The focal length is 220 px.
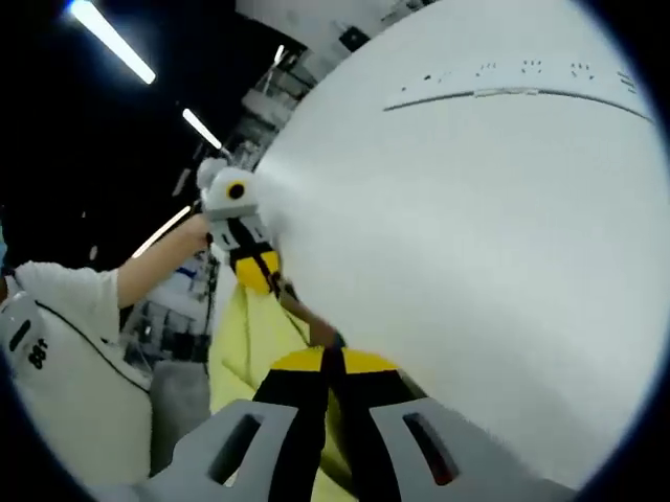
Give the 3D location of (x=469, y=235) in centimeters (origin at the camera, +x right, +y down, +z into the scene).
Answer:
(6.3, -0.7, 8.9)

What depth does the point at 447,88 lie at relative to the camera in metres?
0.133

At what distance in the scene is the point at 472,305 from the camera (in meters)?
0.075

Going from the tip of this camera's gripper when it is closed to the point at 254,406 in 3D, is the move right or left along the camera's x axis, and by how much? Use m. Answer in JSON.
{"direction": "left", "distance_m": 0.036}

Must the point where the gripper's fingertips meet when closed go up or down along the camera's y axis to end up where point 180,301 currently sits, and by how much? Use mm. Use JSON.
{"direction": "down", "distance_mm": 1033}

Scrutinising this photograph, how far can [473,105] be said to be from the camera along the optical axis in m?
0.107

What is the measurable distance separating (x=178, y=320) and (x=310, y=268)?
4706mm

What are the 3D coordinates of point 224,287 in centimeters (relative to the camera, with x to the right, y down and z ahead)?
(-31.4, 10.4, 59.2)

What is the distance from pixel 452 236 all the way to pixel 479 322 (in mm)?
44

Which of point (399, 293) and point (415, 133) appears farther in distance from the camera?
point (415, 133)

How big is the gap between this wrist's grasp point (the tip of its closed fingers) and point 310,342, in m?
0.034

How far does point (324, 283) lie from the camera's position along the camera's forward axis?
6.82 inches

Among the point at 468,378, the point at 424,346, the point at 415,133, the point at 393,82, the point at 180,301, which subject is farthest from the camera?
the point at 180,301

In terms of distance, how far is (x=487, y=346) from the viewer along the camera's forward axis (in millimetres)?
63

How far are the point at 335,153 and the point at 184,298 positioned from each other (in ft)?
16.811

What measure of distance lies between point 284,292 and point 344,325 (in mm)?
91

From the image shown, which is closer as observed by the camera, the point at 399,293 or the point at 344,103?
the point at 399,293

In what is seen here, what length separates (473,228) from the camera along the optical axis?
88 mm

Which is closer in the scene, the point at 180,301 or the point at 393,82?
the point at 393,82

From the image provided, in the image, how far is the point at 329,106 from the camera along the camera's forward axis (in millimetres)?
485

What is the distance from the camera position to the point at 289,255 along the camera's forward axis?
25.8cm

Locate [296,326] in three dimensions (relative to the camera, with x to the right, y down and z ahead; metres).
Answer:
(-0.028, 0.061, 0.170)

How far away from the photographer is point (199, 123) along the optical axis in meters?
3.769

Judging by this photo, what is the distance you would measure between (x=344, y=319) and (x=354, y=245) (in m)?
0.054

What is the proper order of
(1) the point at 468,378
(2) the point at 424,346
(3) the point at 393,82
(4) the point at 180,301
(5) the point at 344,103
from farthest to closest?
(4) the point at 180,301, (5) the point at 344,103, (3) the point at 393,82, (2) the point at 424,346, (1) the point at 468,378

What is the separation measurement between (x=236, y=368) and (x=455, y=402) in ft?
0.744

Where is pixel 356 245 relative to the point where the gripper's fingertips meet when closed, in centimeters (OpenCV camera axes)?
(0.6, -6.0, 3.1)
